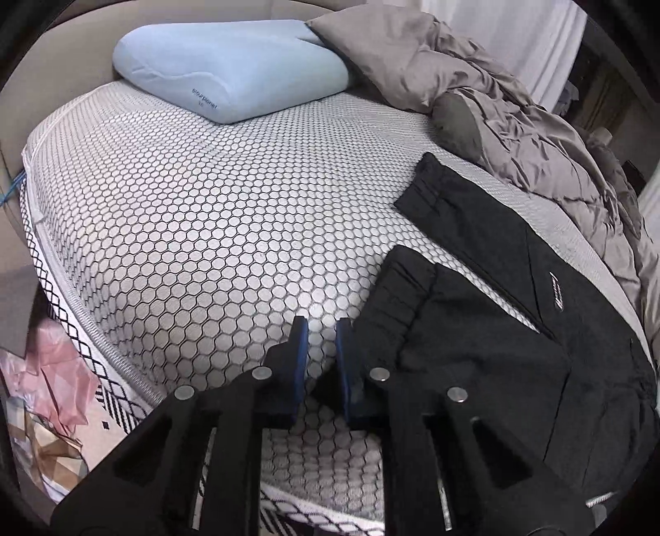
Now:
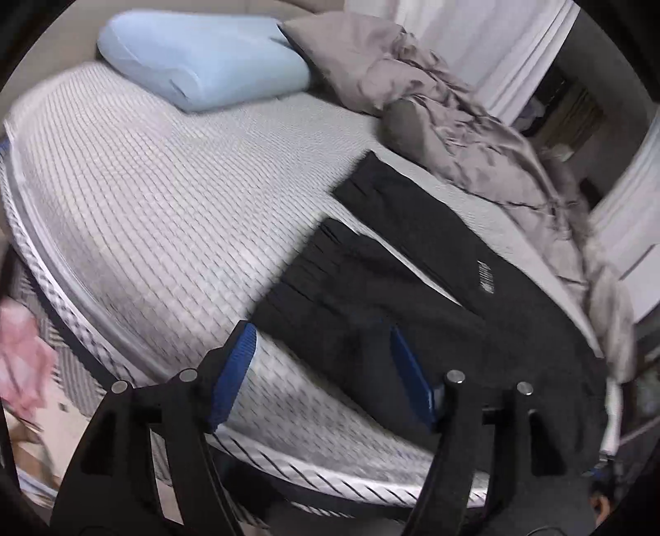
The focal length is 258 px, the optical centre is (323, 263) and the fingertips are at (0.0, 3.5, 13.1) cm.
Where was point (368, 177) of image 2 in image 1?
[431, 184]
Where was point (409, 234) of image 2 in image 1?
[480, 249]
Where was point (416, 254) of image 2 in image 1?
[488, 272]
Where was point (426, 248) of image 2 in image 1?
[497, 263]
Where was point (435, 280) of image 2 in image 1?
[509, 301]
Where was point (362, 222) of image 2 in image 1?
[430, 239]
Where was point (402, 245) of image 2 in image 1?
[474, 263]
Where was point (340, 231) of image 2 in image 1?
[417, 267]
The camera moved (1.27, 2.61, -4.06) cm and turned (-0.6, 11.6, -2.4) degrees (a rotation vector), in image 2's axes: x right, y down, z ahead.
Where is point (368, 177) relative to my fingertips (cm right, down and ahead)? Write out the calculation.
In image 1: (431, 184)
Lens distortion: too large to triangulate
Depth by eye ≈ 34.0 cm
Right of the camera ≈ 6.3 cm
Down from the camera ≈ -12.0 cm
From the fingertips = (right, down, depth) - fingertips = (6.3, -12.0, 34.0) - (0.0, 3.5, 13.1) = (6.3, -15.5, 20.9) cm
Would closing now pinch that exact spot? no
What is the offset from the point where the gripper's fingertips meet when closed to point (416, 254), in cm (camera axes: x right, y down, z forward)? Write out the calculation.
In image 1: (488, 272)
Lens distortion: too large to triangulate
Depth by eye ≈ 28.8 cm
Right of the camera ≈ 10.9 cm
Down from the camera ≈ -1.1 cm
From the fingertips = (right, down, depth) - fingertips = (10.9, -1.1, 28.8) - (0.0, 3.5, 13.1) = (10.9, -4.6, 15.7) cm
Would closing now pinch that exact spot? no
